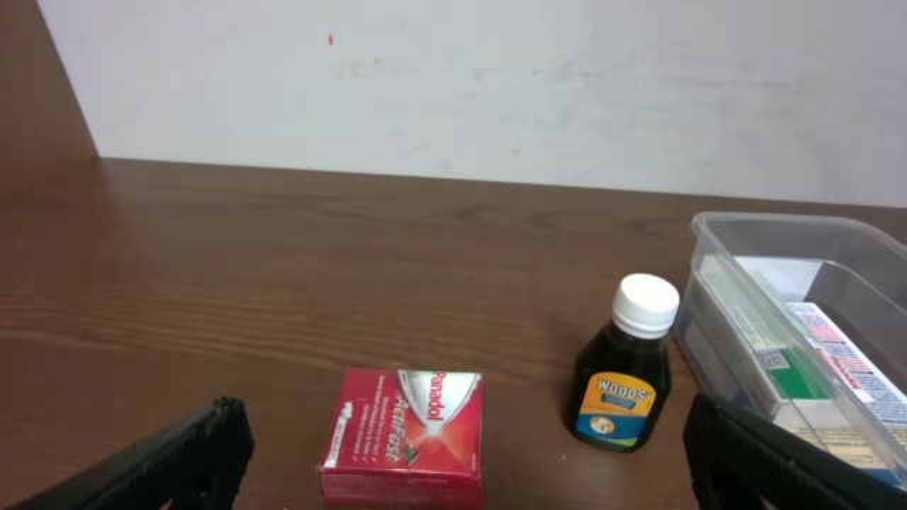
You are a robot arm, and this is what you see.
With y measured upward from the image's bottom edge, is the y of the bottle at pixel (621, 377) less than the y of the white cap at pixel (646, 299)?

Yes

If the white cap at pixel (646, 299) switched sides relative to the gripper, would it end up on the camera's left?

Yes

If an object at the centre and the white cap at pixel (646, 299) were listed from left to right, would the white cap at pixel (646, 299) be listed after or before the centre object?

After

